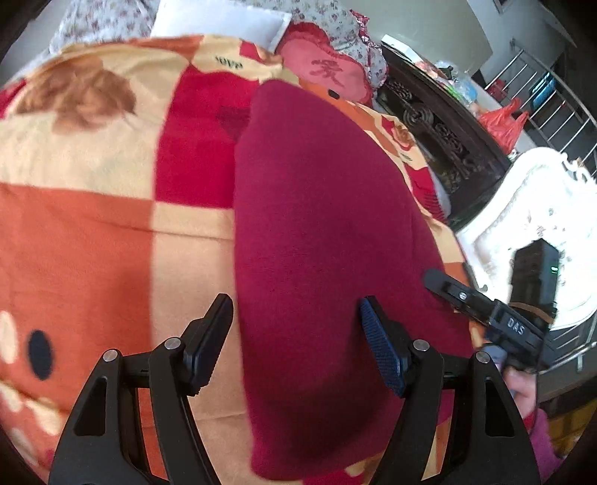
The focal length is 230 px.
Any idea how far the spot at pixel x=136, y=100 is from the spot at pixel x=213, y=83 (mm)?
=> 120 mm
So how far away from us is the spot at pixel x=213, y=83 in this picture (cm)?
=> 25.5 cm
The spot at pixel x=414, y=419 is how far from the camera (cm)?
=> 4.2 cm
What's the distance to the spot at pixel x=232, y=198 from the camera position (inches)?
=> 6.1 in
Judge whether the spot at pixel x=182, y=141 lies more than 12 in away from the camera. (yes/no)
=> No
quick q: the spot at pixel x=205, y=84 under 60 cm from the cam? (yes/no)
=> Yes
